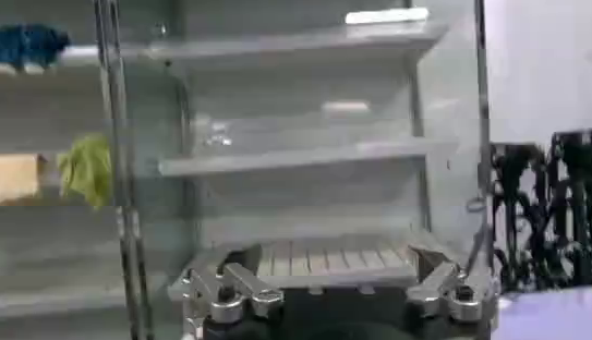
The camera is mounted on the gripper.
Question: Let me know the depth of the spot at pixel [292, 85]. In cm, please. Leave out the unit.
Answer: 142.4

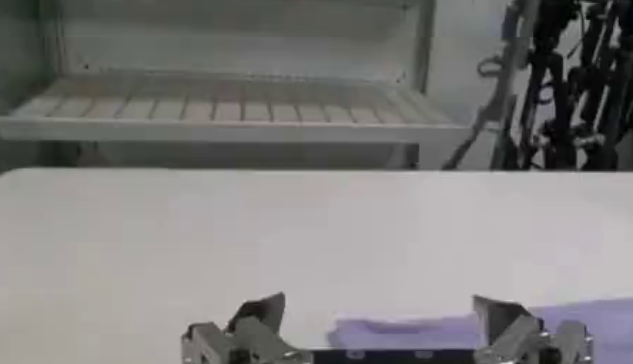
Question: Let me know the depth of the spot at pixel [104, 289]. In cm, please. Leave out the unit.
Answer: 34.8

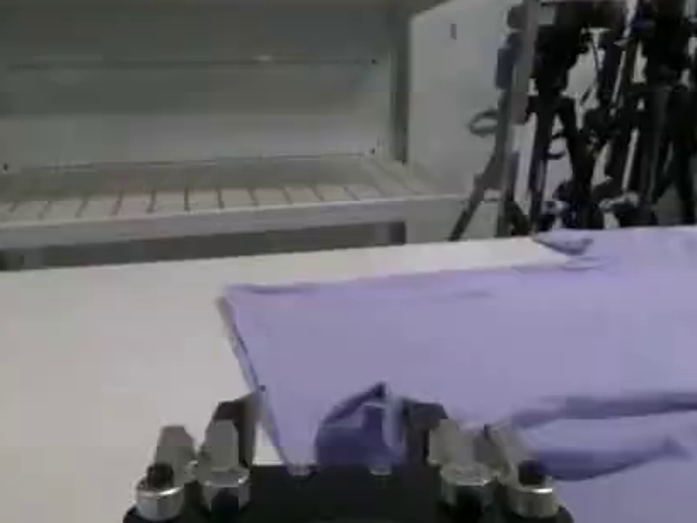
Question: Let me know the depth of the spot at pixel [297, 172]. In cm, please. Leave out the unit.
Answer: 117.0

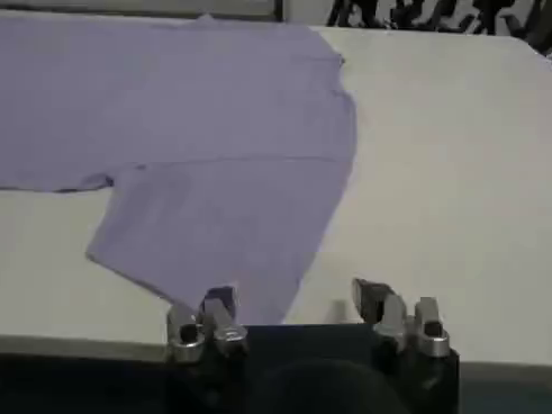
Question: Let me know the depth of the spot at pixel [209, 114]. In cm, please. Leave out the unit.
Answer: 42.4

